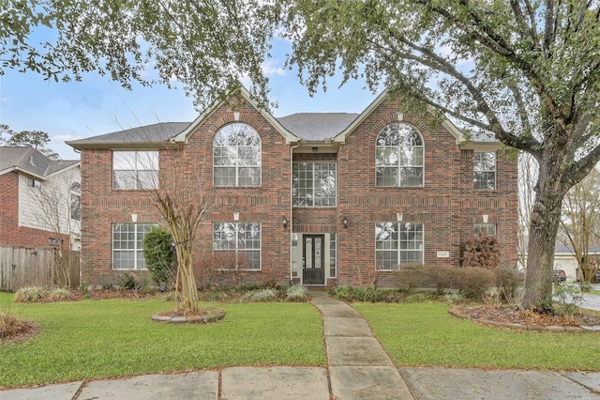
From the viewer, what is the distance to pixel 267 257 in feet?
41.1

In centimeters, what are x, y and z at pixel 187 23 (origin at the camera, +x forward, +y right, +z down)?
(595, -192, -300)

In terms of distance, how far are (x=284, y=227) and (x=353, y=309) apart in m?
4.46

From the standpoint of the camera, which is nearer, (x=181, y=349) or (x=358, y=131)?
(x=181, y=349)

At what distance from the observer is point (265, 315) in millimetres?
7770

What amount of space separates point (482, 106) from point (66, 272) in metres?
13.7

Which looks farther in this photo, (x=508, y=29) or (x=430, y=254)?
(x=430, y=254)

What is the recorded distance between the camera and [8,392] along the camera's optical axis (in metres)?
3.61

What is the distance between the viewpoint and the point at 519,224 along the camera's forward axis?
20812mm

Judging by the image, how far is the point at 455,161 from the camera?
12672mm

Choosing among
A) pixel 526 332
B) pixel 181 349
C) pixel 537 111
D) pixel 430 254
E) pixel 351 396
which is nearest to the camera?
pixel 351 396

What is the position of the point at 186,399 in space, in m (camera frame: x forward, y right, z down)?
(3.47, -1.13, 1.97)

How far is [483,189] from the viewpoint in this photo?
43.8 ft

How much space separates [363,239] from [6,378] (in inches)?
405

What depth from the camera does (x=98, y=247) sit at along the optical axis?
12.9m

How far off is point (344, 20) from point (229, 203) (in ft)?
26.0

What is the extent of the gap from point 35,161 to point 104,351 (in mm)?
17279

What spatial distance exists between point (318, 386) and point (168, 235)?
918 cm

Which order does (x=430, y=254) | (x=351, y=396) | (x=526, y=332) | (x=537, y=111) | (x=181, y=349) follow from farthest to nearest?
(x=430, y=254)
(x=537, y=111)
(x=526, y=332)
(x=181, y=349)
(x=351, y=396)

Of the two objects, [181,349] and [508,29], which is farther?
[508,29]

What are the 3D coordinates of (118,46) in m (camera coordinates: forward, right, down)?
(5.96, -3.09, -2.61)

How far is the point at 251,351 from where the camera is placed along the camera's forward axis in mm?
4910

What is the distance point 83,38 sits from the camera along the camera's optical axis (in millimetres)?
5320
